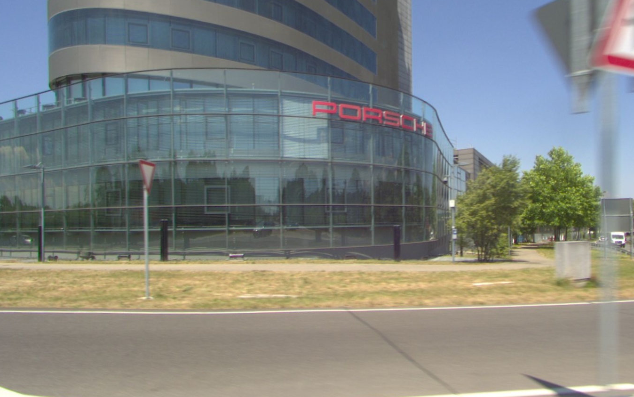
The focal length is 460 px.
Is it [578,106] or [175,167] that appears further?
[175,167]

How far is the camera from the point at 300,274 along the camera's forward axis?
14.8 metres

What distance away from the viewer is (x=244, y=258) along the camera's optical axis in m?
23.5

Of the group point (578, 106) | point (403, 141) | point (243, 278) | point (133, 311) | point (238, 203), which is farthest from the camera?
point (403, 141)

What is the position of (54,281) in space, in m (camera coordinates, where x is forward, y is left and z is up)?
(13.36, 7.07, -2.19)

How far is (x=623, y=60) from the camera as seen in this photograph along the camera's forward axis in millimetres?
2255

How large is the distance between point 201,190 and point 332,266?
9.47m

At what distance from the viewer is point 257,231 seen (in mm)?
24130

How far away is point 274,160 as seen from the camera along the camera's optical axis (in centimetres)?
2348

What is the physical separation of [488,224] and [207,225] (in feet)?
46.4

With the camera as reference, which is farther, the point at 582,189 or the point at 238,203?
the point at 582,189

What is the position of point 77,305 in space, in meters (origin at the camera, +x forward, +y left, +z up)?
(9.43, 4.60, -2.01)

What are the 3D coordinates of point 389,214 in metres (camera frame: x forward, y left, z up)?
(26.52, -4.26, -0.88)

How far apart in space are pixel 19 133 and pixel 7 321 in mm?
26471

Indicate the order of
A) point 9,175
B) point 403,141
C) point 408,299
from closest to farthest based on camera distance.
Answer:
point 408,299 < point 403,141 < point 9,175

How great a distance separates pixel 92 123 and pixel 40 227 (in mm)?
6024

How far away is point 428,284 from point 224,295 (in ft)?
18.1

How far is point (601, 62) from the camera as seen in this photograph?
7.20 ft

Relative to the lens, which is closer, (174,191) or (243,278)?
(243,278)

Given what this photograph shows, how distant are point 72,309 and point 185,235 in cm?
1561

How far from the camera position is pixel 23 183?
102 feet

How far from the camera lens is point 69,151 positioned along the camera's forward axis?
27.5 meters

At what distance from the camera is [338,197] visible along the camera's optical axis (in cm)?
2474
